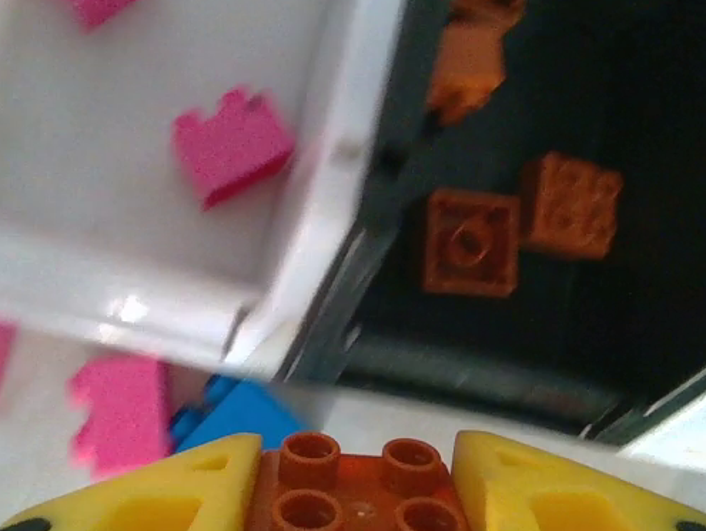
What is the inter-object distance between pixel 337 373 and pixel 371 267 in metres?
0.045

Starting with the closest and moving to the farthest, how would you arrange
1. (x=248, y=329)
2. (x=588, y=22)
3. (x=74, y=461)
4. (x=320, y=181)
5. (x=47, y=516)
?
(x=47, y=516), (x=320, y=181), (x=248, y=329), (x=74, y=461), (x=588, y=22)

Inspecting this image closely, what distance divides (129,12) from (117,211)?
0.068 m

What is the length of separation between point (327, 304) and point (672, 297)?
11.2cm

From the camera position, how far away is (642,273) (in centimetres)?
18.8

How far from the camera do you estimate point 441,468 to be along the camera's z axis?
0.085 meters

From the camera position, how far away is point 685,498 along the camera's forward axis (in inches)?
9.22

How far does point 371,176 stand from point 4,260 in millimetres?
97

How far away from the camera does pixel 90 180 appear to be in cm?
18.1

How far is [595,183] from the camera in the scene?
0.666ft

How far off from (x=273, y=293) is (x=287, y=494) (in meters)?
0.072

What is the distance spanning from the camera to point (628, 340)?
0.186 m

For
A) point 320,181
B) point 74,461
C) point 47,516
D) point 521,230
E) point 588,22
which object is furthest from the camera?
point 588,22

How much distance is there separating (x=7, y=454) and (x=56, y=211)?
0.076 m

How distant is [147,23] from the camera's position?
0.188 m

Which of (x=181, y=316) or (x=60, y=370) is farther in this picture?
(x=60, y=370)

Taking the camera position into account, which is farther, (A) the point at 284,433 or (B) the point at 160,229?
(B) the point at 160,229

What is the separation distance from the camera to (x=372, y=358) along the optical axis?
0.527ft

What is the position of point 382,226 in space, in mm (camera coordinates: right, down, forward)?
(7, -9, 124)

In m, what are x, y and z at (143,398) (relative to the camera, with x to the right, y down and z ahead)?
(-0.057, 0.036, 0.153)

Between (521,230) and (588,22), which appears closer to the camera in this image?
(521,230)

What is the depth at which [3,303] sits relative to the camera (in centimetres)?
14.5

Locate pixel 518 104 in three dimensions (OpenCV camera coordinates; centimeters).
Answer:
(6.6, -6.4, 22.1)
